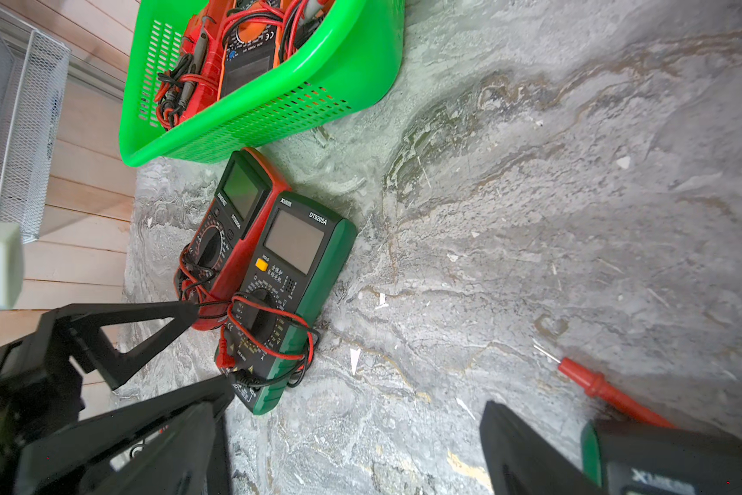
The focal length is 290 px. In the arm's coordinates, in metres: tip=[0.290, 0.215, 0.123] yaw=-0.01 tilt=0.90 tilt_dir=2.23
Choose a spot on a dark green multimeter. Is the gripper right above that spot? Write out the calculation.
Dark green multimeter: at (306, 241)
Spot straight below the gripper: (461, 373)
Error right in the picture ~ -0.110 m
Error up in the picture ~ 0.090 m
Picture right, in the arm's axes = (cos(yaw), sin(yaw)) = (cos(-0.01), sin(-0.01)) = (1.000, -0.010)
Picture up, in the arm's axes = (-sin(yaw), cos(yaw)) = (0.010, 1.000)
Move = error right * picture right + error up * picture up = -0.110 * (1.000, -0.010) + 0.090 * (0.010, 1.000) = (-0.109, 0.091) m
Goal = tip + move = (0.290, 0.215) + (-0.109, 0.091) = (0.181, 0.306) m
Distance to move = sqrt((-0.109)**2 + 0.091**2) = 0.142 m
Lined up (within 0.02 m)? 0.142 >= 0.02, so no
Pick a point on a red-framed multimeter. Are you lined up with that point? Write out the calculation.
Red-framed multimeter: at (214, 258)
Spot straight below the gripper: (461, 373)
Error right in the picture ~ -0.241 m
Error up in the picture ~ 0.089 m
Picture right, in the arm's axes = (cos(yaw), sin(yaw)) = (cos(-0.01), sin(-0.01)) = (1.000, -0.010)
Picture up, in the arm's axes = (-sin(yaw), cos(yaw)) = (0.010, 1.000)
Move = error right * picture right + error up * picture up = -0.241 * (1.000, -0.010) + 0.089 * (0.010, 1.000) = (-0.240, 0.091) m
Goal = tip + move = (0.290, 0.215) + (-0.240, 0.091) = (0.050, 0.306) m
Distance to move = sqrt((-0.240)**2 + 0.091**2) = 0.257 m
Lined up (within 0.02 m)? 0.257 >= 0.02, so no
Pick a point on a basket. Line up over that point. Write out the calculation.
Basket: at (338, 74)
Spot straight below the gripper: (461, 373)
Error right in the picture ~ -0.049 m
Error up in the picture ~ 0.183 m
Picture right, in the arm's axes = (cos(yaw), sin(yaw)) = (cos(-0.01), sin(-0.01)) = (1.000, -0.010)
Picture up, in the arm's axes = (-sin(yaw), cos(yaw)) = (0.010, 1.000)
Move = error right * picture right + error up * picture up = -0.049 * (1.000, -0.010) + 0.183 * (0.010, 1.000) = (-0.047, 0.183) m
Goal = tip + move = (0.290, 0.215) + (-0.047, 0.183) = (0.243, 0.398) m
Distance to move = sqrt((-0.047)**2 + 0.183**2) = 0.189 m
Lined up before the move (within 0.02 m)? 0.189 >= 0.02, so no
